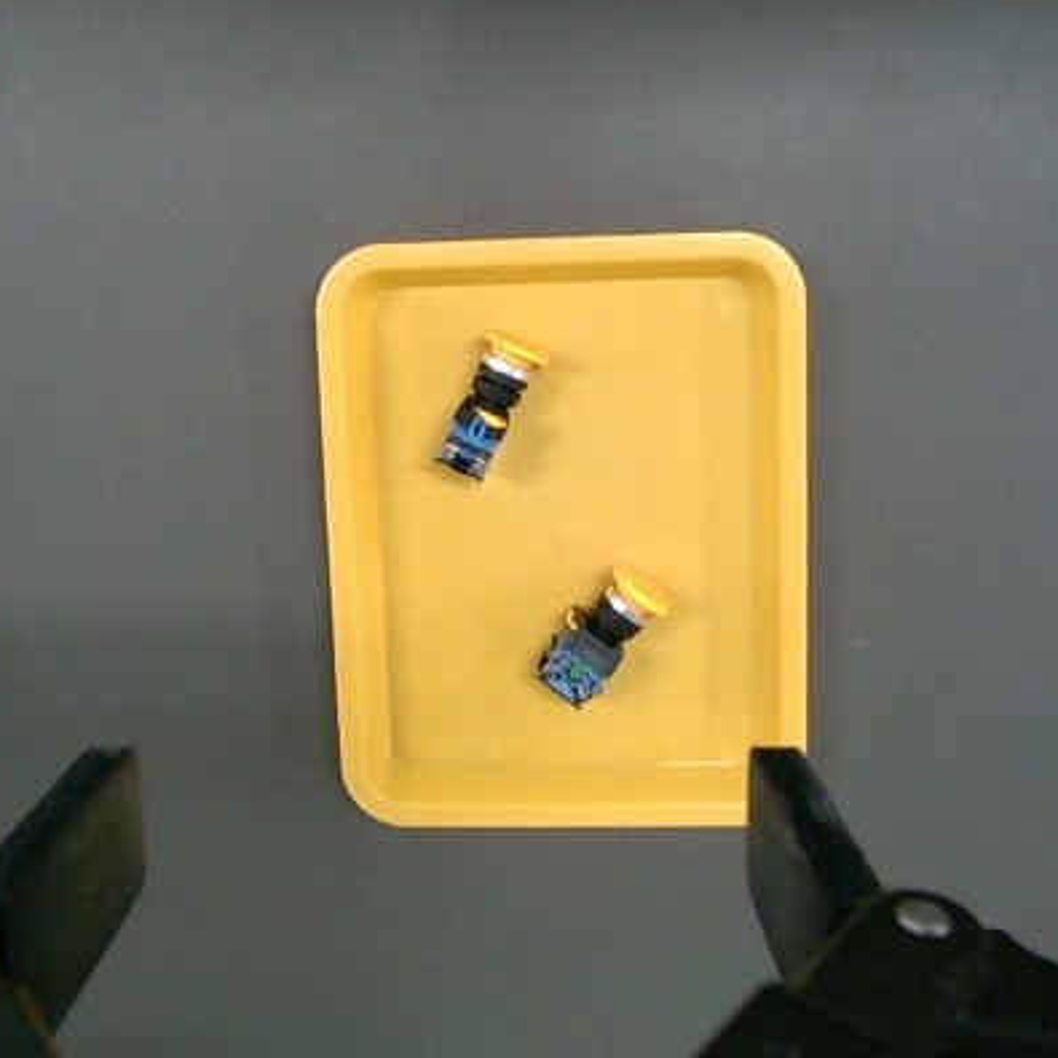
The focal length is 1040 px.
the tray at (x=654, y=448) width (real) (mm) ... 264
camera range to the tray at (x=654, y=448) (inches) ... 23.4
